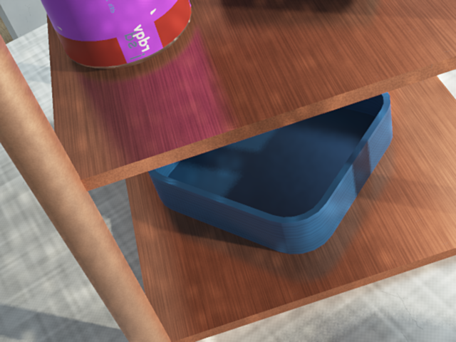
farther from lens, point (323, 239) or point (141, 112): point (323, 239)
range to point (149, 203): 48.9 cm
point (145, 201) depth: 49.2 cm
point (100, 166) z distance from camera: 30.6 cm
